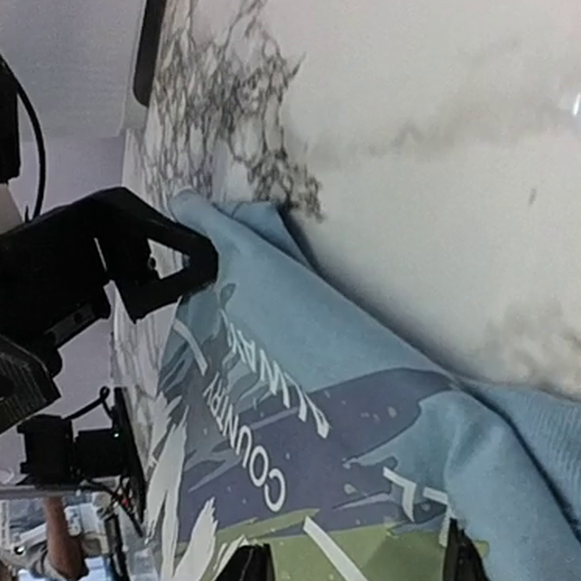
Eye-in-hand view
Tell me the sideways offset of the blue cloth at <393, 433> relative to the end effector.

Right by 0.8 centimeters.

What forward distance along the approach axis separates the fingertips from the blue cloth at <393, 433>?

2.5 centimeters.

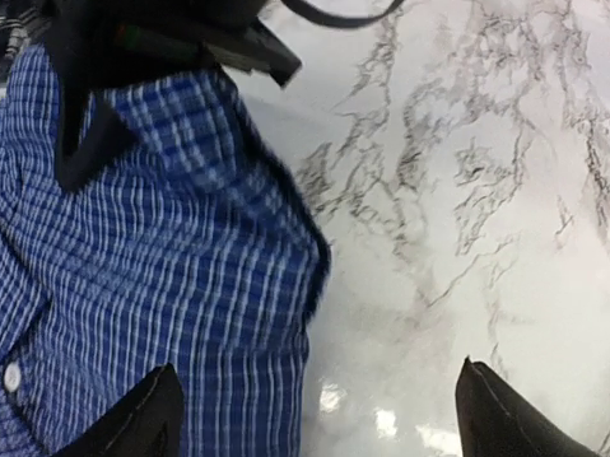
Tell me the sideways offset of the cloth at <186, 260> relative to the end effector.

Left by 4.7 centimeters.

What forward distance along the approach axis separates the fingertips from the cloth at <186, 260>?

5.6 centimeters.

